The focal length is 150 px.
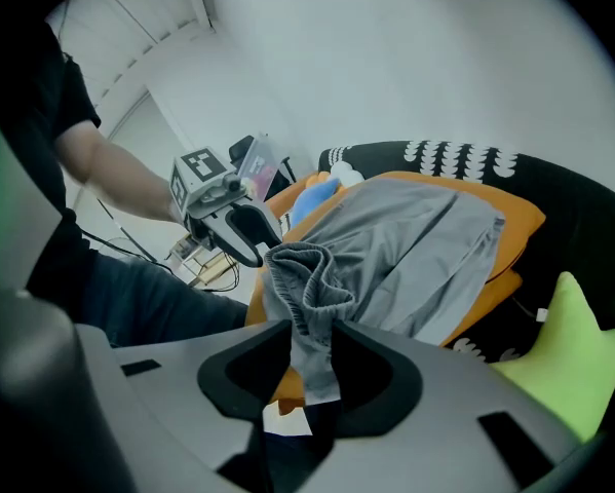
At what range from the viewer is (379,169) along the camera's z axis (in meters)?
0.53

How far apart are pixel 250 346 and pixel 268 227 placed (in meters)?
0.18

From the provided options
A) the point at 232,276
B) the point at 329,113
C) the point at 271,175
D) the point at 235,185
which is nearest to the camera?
the point at 235,185

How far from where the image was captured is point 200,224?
0.638ft

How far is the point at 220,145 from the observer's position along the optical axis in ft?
4.88

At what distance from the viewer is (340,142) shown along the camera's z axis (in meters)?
0.81

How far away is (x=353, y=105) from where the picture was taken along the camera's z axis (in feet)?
1.66

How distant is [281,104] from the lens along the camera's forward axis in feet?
3.82

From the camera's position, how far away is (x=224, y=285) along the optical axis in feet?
6.04

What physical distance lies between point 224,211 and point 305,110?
1141mm

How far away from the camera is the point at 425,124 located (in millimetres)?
311

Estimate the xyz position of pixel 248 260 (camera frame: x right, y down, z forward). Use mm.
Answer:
(-73, 17, 188)

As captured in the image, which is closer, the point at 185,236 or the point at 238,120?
the point at 238,120

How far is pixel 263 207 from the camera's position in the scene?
9.62 inches

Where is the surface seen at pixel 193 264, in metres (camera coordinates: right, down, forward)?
(-1.753, 0.273, 2.098)

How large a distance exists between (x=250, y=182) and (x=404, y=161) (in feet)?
4.13

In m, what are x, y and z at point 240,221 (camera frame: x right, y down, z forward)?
(-0.107, -0.040, 0.237)

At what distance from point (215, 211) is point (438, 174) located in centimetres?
49.9

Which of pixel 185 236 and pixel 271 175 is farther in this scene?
pixel 185 236

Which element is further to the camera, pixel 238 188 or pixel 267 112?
pixel 267 112

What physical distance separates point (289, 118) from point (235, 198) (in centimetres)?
156.3

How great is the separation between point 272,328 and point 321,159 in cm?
114.9

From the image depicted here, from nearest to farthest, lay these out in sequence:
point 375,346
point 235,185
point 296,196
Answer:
point 375,346, point 235,185, point 296,196
